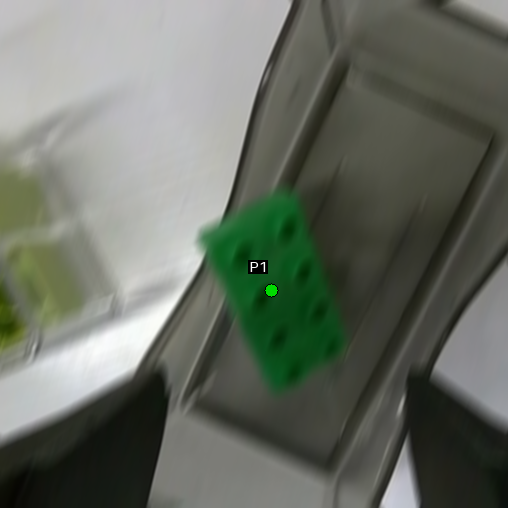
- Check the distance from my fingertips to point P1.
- Roughly 26 millimeters.
